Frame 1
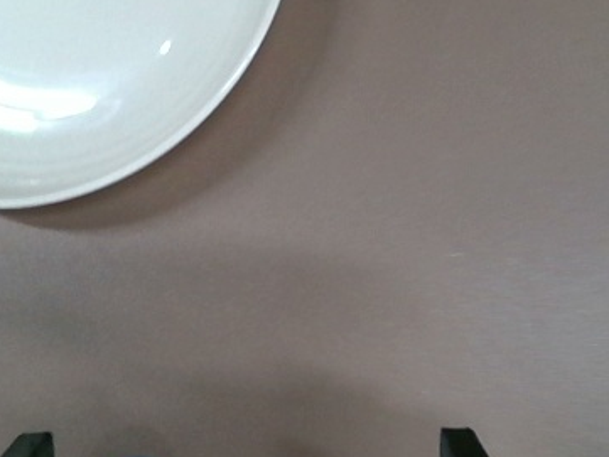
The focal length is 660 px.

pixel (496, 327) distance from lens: 224mm
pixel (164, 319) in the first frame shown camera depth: 239mm
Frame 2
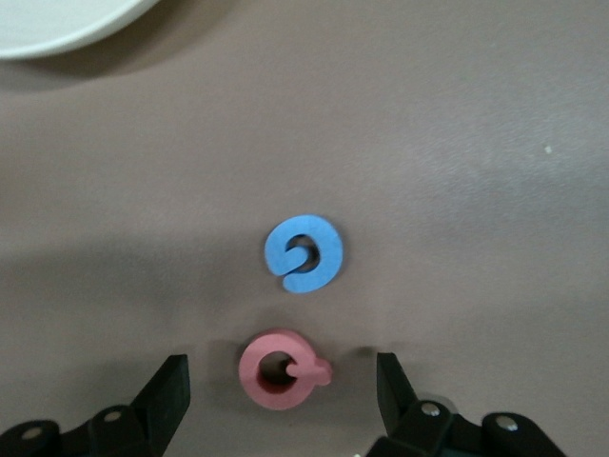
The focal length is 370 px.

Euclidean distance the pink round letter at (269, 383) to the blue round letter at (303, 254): 61mm
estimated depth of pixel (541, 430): 96mm
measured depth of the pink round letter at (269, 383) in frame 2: 163mm
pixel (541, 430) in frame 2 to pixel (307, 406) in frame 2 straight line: 94mm
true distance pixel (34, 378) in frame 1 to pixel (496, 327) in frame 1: 168mm
